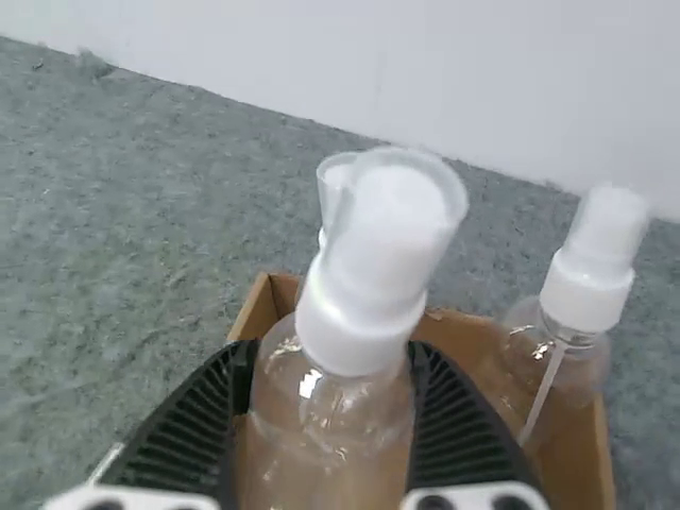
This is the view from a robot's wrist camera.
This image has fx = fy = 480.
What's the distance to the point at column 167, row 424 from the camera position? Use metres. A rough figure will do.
~0.09 metres.
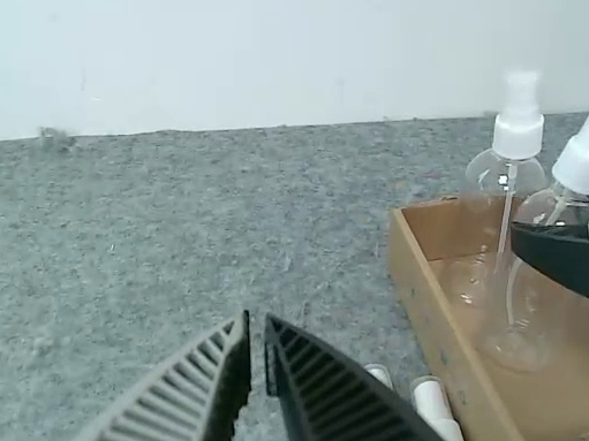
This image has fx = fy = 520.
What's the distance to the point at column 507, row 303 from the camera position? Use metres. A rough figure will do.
~0.31 metres.
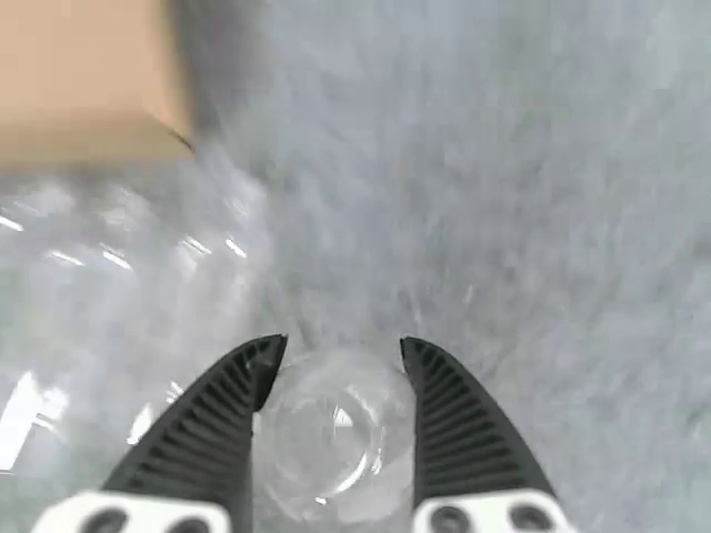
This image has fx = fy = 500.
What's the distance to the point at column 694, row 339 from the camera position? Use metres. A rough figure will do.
~0.27 metres.
